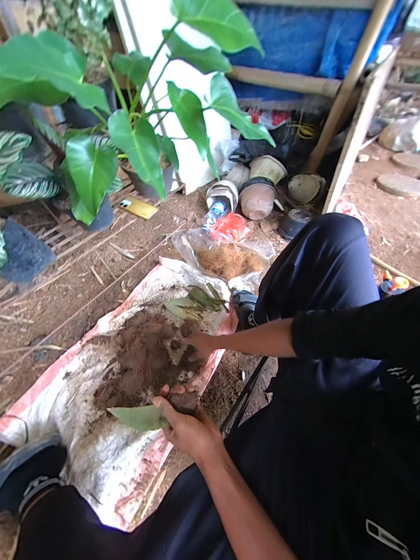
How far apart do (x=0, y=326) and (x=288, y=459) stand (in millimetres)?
1110

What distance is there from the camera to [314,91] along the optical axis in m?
1.019

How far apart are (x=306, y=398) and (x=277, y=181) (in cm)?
118.5

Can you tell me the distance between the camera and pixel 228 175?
127.9 centimetres

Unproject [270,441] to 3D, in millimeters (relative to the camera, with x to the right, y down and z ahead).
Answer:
(103, 277, 315)

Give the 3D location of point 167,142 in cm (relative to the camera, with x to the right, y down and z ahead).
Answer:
(-14.4, -45.9, 61.4)

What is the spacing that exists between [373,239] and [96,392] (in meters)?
1.530

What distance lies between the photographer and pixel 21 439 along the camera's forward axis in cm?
56.3

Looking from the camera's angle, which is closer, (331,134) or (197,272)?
(197,272)

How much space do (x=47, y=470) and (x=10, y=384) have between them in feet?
1.107

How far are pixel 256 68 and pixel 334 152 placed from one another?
2.330ft

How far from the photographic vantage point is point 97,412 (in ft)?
1.984

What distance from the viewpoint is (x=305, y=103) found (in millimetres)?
1124

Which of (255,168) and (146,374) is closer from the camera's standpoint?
(146,374)

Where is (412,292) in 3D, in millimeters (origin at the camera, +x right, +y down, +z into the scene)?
(275, 16, 249)

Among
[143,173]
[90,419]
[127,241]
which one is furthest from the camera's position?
[127,241]

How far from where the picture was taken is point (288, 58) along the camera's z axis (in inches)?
38.51

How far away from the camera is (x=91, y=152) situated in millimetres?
451

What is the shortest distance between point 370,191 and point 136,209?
157.9 cm

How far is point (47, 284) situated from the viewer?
90.5 centimetres

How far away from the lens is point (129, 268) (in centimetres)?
95.5

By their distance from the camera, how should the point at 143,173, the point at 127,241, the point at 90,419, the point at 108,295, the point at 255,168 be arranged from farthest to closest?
the point at 255,168 > the point at 127,241 > the point at 108,295 > the point at 90,419 > the point at 143,173

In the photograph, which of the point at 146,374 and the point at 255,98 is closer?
the point at 146,374
